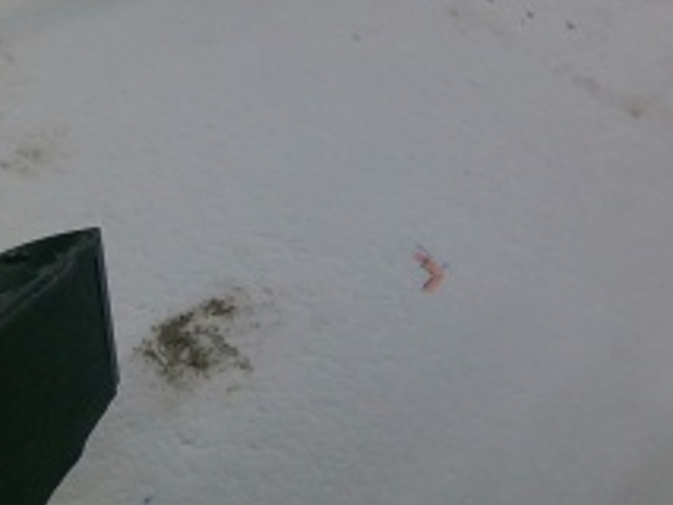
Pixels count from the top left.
What distance is the spot at (80,190) from the camera at, in cm? Reply in plain English.

The depth is 17.7 cm.

From where the camera is, is the spot at (668,86) the more distant one compared to the spot at (440,427)?

yes

Measured from the camera, is the spot at (598,181) farther than the spot at (1,484)?

yes

